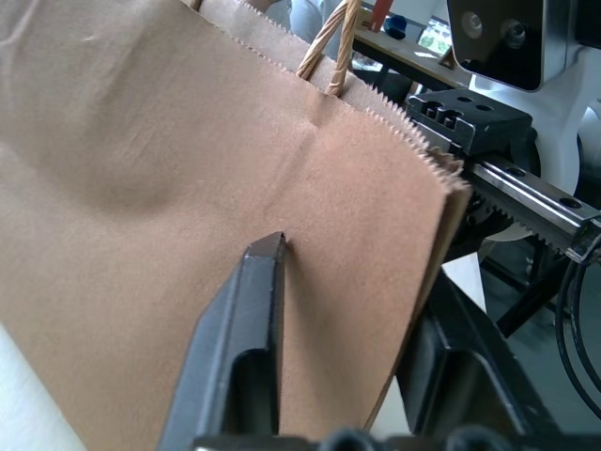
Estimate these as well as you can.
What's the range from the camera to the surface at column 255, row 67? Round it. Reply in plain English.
Relative to the camera, the surface at column 255, row 67 sits at a depth of 11 cm.
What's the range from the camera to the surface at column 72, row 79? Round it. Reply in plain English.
Relative to the camera, the surface at column 72, row 79 sits at a depth of 14 cm.
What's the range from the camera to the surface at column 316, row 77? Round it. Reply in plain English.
Relative to the camera, the surface at column 316, row 77 sits at a depth of 10 cm.
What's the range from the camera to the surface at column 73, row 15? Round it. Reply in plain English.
Relative to the camera, the surface at column 73, row 15 sits at a depth of 14 cm.
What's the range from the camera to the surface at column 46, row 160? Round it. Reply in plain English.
Relative to the camera, the surface at column 46, row 160 sits at a depth of 14 cm.
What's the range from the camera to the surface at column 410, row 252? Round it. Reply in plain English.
Relative to the camera, the surface at column 410, row 252 sits at a depth of 7 cm.
